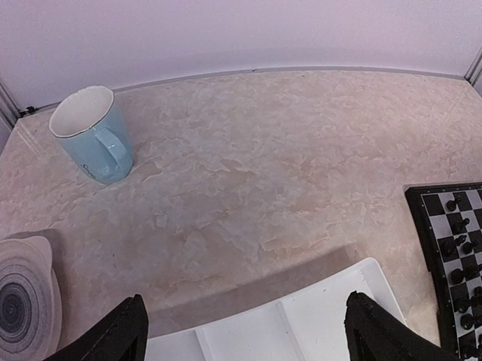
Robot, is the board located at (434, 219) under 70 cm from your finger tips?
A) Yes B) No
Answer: A)
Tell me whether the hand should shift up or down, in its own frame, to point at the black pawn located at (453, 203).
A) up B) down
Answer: B)
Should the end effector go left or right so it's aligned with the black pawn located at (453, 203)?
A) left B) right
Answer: B)
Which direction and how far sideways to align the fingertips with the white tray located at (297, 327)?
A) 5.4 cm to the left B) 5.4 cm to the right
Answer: B)
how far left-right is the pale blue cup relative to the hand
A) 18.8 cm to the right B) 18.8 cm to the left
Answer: B)
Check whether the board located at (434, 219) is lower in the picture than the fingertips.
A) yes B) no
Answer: B)
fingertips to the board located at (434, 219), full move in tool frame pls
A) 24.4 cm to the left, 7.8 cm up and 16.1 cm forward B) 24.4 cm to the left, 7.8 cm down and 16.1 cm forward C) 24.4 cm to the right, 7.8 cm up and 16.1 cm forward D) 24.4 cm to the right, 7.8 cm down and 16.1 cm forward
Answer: D)
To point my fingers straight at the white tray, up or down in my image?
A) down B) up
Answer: A)
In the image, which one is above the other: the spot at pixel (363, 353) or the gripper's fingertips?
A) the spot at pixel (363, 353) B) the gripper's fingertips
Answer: B)
